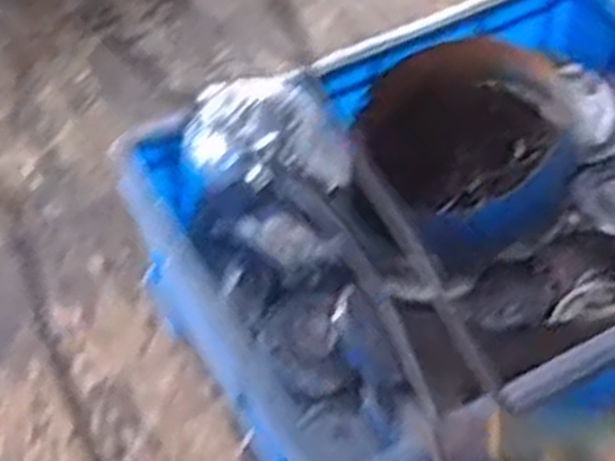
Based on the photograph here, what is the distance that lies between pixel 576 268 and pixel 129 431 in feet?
1.071

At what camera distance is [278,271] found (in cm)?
69.5

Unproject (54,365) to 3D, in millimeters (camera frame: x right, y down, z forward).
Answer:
(-182, 97, 745)

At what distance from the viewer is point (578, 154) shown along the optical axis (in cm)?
75.7

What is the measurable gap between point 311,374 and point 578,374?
0.608 feet

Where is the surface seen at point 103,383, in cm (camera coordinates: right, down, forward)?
(-14.5, 10.8, 73.7)

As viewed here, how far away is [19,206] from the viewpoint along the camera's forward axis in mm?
845

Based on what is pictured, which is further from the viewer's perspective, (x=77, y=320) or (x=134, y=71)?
(x=134, y=71)

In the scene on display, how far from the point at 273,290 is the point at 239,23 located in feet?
1.242

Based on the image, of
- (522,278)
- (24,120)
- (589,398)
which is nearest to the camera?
(589,398)

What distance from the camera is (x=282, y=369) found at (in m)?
0.680

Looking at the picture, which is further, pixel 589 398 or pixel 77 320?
pixel 77 320

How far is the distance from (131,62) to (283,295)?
0.362 m

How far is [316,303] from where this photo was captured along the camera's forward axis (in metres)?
0.697

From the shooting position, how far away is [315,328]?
0.693 meters

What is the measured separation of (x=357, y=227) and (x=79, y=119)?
341 mm

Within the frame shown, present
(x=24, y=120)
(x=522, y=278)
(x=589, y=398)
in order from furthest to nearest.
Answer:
(x=24, y=120)
(x=522, y=278)
(x=589, y=398)

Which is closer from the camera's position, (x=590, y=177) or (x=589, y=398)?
(x=589, y=398)

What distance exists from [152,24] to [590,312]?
51.1 cm

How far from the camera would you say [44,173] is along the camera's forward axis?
86.9cm

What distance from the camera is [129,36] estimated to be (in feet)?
3.206

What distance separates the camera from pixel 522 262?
0.711 meters

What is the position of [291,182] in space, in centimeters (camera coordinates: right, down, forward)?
(-1.0, -3.1, 66.2)
